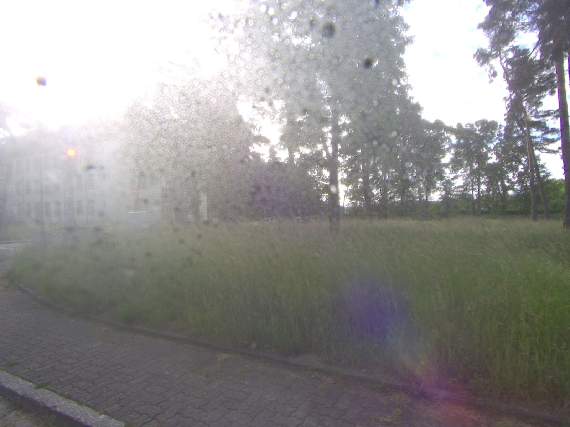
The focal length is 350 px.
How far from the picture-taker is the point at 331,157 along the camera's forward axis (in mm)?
21759

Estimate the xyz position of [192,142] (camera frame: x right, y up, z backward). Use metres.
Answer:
(-3.95, 2.95, -15.46)

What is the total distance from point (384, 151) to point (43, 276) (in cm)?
1735

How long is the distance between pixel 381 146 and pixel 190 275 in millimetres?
15134

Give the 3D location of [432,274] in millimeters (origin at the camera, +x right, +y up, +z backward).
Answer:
(1530, -606, -3521)

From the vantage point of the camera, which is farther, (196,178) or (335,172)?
(196,178)

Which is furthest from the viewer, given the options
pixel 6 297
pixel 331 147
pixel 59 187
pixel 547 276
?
pixel 59 187

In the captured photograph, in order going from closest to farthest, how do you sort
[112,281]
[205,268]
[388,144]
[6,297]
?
[205,268] < [112,281] < [6,297] < [388,144]

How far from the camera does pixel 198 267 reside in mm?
5126

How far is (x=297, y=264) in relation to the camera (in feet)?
15.6

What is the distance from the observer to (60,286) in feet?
20.3

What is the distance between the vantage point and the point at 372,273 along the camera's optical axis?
4210 millimetres

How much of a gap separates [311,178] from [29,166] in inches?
2342

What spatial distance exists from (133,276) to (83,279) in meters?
0.66

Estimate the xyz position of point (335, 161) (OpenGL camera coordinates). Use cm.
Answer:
(285, 284, -1951)

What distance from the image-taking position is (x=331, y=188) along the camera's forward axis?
19568 millimetres

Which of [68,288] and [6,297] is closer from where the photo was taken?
[68,288]

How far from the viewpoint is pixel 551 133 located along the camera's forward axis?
4352 cm

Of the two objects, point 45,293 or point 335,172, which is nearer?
point 45,293

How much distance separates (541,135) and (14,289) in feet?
181

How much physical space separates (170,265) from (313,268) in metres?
2.19

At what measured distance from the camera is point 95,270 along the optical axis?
6302 mm

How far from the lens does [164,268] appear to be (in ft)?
18.0
